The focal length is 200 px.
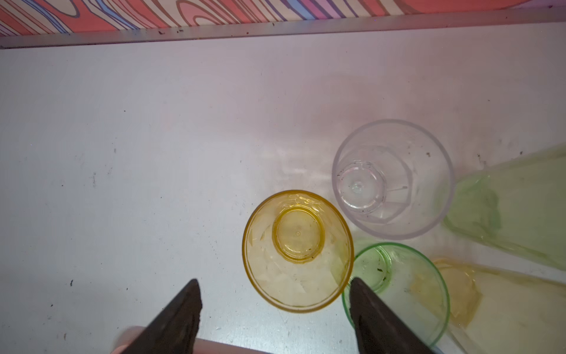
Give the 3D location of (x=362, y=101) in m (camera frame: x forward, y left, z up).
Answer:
(0.249, -0.113, 0.089)

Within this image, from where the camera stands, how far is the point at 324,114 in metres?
0.255

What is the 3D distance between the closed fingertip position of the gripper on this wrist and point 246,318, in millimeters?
182

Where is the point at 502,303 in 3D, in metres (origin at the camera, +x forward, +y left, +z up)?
(0.200, -0.231, -0.119)

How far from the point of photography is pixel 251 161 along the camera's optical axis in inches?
10.31

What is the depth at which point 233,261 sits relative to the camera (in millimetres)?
249

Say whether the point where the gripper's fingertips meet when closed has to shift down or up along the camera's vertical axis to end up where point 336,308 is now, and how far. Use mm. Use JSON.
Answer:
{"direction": "down", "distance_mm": 89}

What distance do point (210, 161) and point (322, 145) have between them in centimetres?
15.1

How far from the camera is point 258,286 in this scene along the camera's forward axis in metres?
0.155

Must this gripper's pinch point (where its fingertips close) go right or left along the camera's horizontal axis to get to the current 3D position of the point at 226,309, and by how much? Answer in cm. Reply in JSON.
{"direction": "left", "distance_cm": 5.8}

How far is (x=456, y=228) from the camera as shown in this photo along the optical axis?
0.704ft

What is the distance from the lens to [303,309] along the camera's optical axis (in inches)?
5.74

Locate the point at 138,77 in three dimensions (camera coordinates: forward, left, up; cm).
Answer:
(30.8, 20.9, 14.4)

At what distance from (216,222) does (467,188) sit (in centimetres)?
29.4

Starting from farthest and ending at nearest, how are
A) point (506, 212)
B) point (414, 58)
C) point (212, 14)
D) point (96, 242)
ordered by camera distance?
1. point (212, 14)
2. point (96, 242)
3. point (414, 58)
4. point (506, 212)

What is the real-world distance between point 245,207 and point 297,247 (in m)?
0.080

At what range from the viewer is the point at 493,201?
0.212 metres

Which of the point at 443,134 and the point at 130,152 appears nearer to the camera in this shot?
the point at 443,134

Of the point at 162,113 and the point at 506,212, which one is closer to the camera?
the point at 506,212

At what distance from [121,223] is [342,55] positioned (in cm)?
37.2

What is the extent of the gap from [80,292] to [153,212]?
0.147m

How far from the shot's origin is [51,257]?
0.291m

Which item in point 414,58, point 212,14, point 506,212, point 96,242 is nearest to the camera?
point 506,212

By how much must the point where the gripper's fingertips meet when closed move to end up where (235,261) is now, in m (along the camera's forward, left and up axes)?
(0.153, 0.048, -0.049)

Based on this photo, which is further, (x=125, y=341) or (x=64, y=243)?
(x=64, y=243)

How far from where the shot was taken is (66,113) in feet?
1.055

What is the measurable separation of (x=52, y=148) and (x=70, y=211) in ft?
0.343
